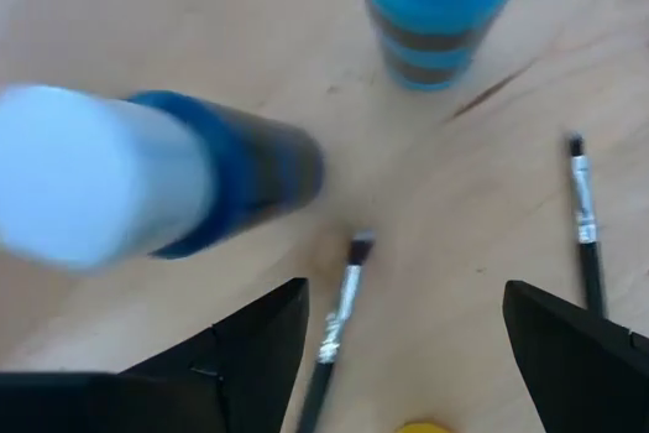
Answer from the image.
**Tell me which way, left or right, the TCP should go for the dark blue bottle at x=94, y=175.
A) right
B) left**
B)

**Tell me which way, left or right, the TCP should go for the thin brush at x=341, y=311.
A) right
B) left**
B)

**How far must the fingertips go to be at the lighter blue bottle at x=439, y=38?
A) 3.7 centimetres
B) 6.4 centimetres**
B)

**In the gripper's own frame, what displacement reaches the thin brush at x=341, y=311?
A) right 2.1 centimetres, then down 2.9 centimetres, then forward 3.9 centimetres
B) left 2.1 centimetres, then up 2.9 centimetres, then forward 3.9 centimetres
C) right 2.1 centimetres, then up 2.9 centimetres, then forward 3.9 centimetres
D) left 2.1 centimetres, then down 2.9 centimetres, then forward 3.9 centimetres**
D)

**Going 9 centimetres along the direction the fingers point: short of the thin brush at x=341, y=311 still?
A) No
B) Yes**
A)

